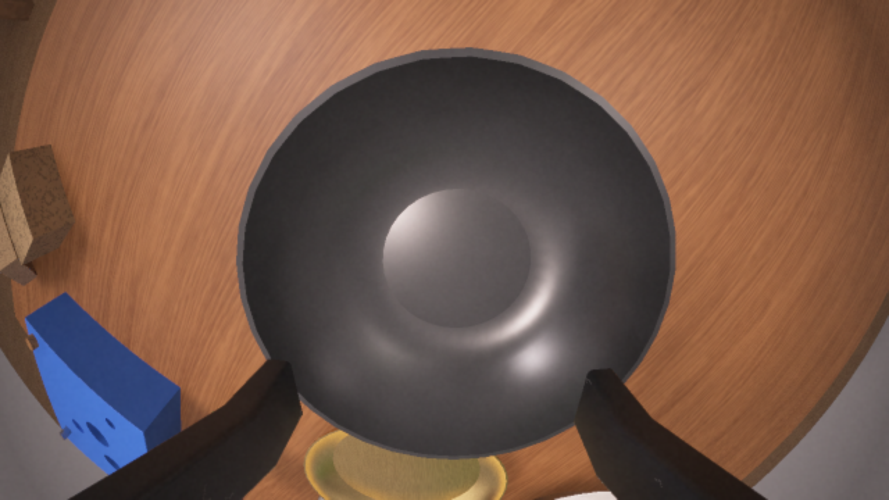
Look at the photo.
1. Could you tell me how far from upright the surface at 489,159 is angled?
59°
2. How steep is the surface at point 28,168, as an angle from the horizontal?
90°
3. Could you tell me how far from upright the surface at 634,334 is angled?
21°
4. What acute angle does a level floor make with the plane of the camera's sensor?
19°
